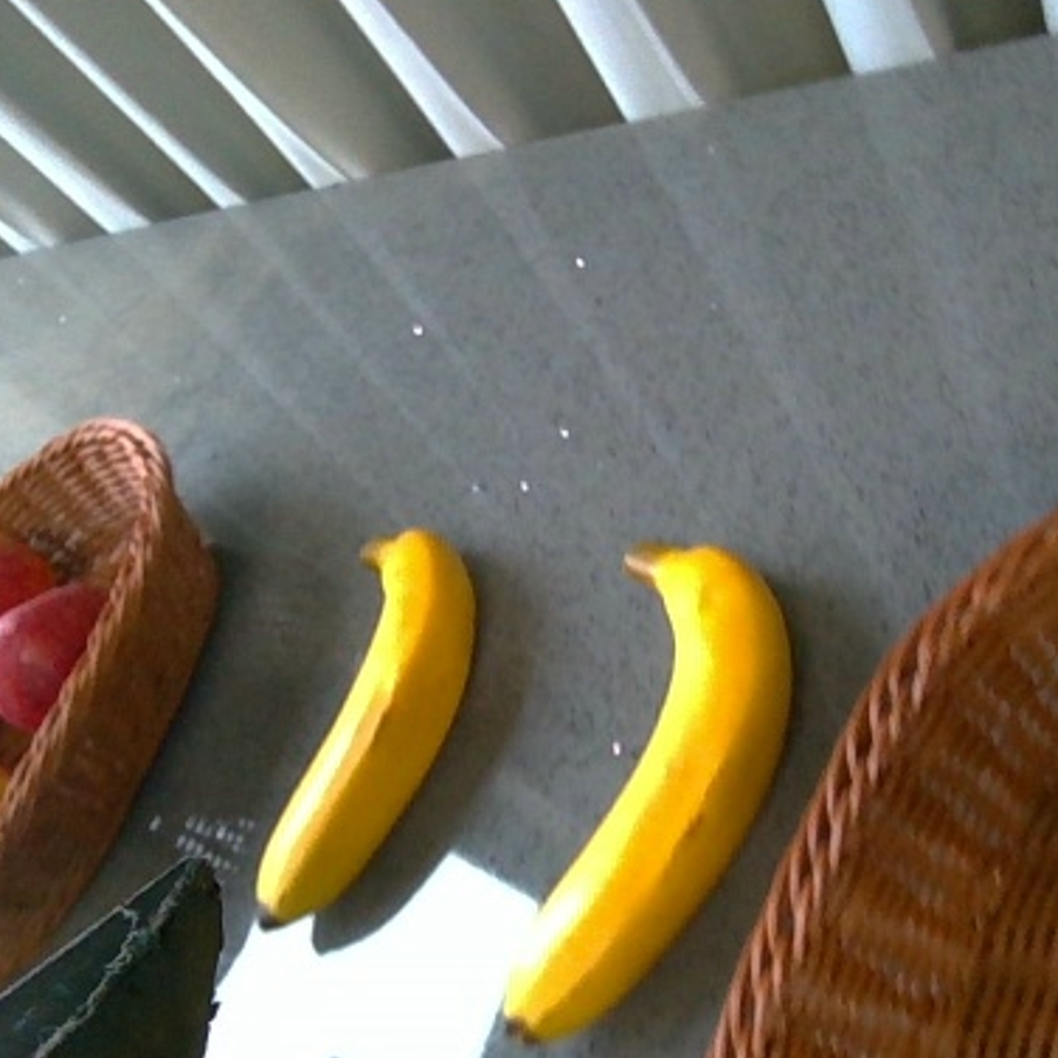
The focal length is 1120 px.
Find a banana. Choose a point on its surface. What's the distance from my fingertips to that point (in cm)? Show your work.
Where the fingertips would meet: at (683, 898), depth ≈ 10.0 cm
Banana: at (671, 831), depth ≈ 35.0 cm
Ahead = object depth - fingertip depth = 35.0 - 10.0 = 25.0 cm
Right of the fingertips ≈ 1.6 cm
Down from the fingertips ≈ 3.5 cm
Total distance = √(ahead² + right² + down²) = √(25.0² + 1.6² + 3.5²) = 25.3 cm
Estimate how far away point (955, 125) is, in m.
0.506
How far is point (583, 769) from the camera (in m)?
0.425
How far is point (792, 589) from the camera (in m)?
0.420
